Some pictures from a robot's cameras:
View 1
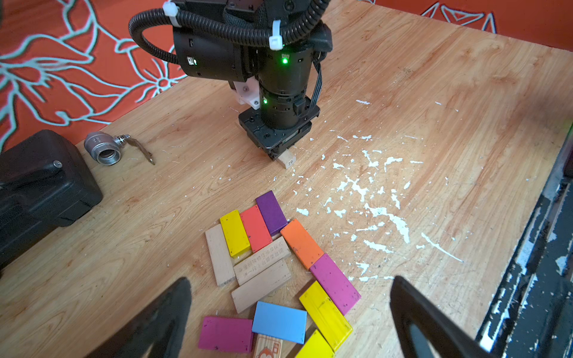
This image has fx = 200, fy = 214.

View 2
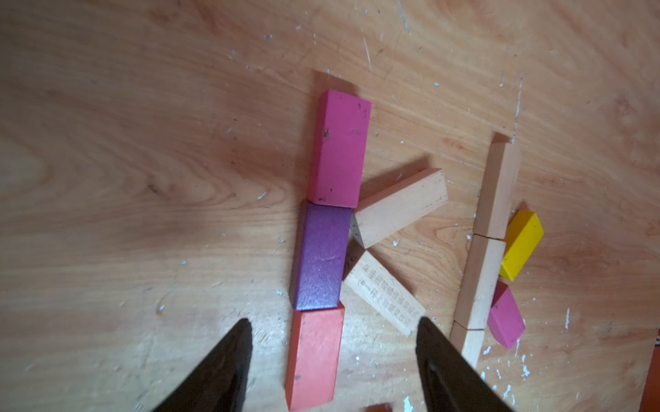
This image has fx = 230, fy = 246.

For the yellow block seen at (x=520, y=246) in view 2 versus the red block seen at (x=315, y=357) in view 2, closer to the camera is the red block.
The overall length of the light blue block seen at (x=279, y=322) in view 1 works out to 6 cm.
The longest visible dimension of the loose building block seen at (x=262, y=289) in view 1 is 8 cm.
